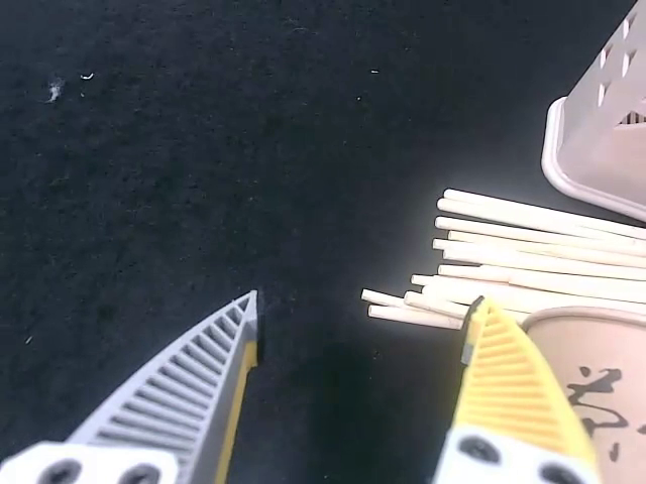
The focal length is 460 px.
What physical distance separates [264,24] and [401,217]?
0.466ft

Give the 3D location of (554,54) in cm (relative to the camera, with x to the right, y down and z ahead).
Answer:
(14.6, -10.9, 27.6)

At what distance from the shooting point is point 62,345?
174 mm

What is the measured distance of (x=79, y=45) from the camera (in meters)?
0.244

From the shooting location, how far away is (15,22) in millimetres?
249

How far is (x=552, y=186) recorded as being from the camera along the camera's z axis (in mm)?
230

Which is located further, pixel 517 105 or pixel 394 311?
pixel 517 105

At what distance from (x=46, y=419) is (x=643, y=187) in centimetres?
26.4

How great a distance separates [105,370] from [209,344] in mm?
85

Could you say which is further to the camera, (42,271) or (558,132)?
(558,132)

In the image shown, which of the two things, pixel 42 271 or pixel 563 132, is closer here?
pixel 42 271

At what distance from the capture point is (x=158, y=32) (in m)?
0.254

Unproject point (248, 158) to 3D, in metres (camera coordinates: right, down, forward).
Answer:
(-0.030, -0.037, 0.221)

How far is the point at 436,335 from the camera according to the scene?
18.9 cm

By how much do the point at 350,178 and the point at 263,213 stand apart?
0.046 m

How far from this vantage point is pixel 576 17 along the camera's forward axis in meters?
0.296

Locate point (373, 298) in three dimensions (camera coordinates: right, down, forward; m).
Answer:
(0.026, 0.026, 0.192)

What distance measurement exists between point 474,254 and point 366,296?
5.2 cm

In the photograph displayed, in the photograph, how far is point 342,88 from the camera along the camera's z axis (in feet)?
0.814

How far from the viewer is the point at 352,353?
18.3 centimetres

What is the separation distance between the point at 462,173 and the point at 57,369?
19.6 cm
